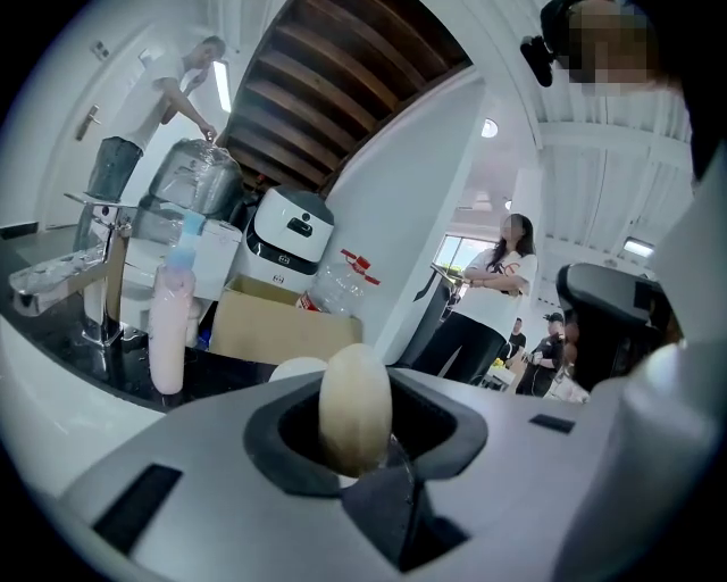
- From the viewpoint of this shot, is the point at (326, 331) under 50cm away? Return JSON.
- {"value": false}
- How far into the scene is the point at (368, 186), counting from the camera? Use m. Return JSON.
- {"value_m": 1.210}
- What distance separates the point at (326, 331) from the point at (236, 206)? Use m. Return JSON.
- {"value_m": 1.658}
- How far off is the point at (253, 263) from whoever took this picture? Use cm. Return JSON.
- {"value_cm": 87.7}
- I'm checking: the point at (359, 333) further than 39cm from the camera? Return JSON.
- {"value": true}
